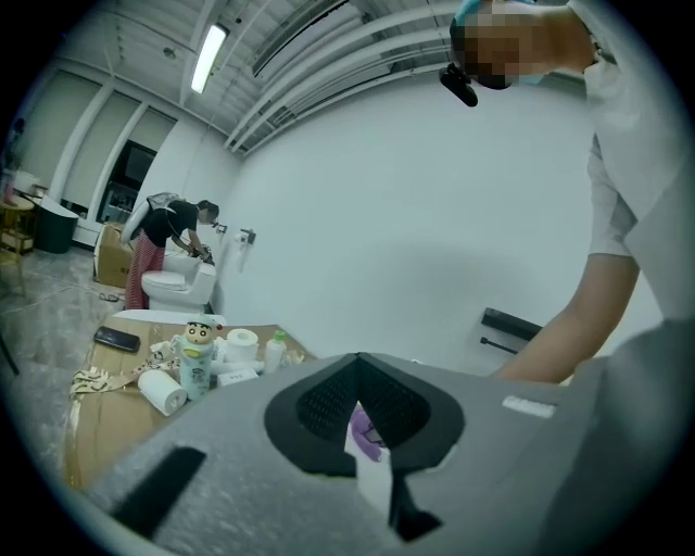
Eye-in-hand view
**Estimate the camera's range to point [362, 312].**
63.4 centimeters or so.

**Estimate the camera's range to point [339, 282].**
72.0 centimeters or so.

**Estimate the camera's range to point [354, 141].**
89.9 centimeters or so.

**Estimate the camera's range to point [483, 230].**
45.7 centimeters or so.

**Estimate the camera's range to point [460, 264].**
48.2 centimeters or so.

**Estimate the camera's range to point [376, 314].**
60.2 centimeters or so.

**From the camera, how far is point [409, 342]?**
Roughly 51.7 centimeters.

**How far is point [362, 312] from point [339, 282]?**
I get 17.1 centimeters.

